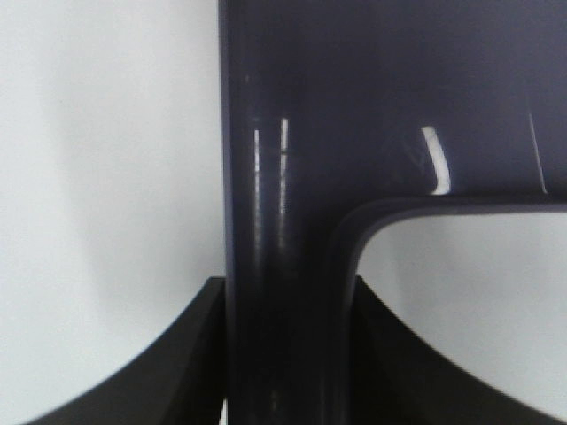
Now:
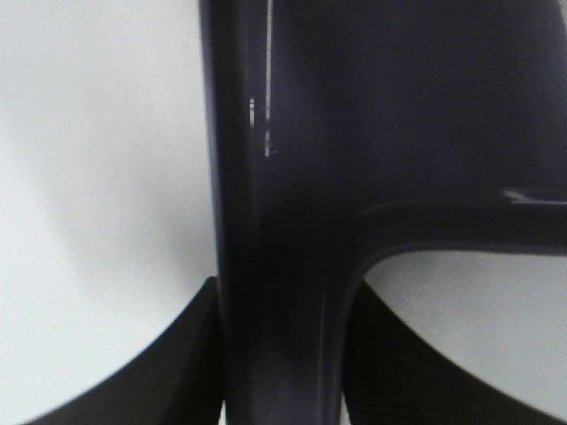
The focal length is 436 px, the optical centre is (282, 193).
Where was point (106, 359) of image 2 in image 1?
[114, 340]
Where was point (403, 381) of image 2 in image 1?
on the gripper
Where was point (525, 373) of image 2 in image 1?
[481, 366]
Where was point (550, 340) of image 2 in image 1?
[500, 336]
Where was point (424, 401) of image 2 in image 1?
on the gripper
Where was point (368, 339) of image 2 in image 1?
on the gripper
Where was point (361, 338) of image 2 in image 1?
on the gripper
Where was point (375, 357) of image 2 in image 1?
on the gripper
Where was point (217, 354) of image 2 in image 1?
on the gripper
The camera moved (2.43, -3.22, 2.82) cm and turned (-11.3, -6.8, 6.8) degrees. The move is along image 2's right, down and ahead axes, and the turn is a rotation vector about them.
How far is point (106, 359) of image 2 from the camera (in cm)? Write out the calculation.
Same point in image 1: (114, 340)
Lens distortion: small
Corrected for the turn = (114, 340) rotated by (11.3, 6.8, -6.8) degrees = (189, 260)
Shift in y = 260 − 359 = -99 px
Pixels from centre = 260 − 193 = 67 px
Depth = (focal length × move down − pixels from centre × move ahead) ÷ shift = (436 × (-3.22) − 67 × 2.82) ÷ (-99) = (-1403.92 − 188.94) ÷ (-99) = -1592.86 ÷ (-99) = 16.1 cm
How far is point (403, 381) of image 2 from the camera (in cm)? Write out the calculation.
Same point in image 1: it moves with the camera, so can't triangulate
Depth ≈ 7.1 cm
